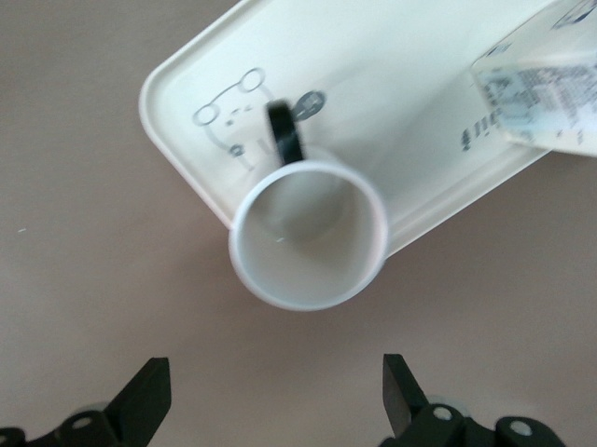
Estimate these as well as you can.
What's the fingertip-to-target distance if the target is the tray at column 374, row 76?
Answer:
Around 20.9 cm
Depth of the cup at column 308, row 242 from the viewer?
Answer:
Around 30.6 cm
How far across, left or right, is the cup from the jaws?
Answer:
Right: 1.6 cm
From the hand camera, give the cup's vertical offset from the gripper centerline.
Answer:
Up: 3.7 cm
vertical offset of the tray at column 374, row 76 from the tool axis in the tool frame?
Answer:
Up: 16.3 cm
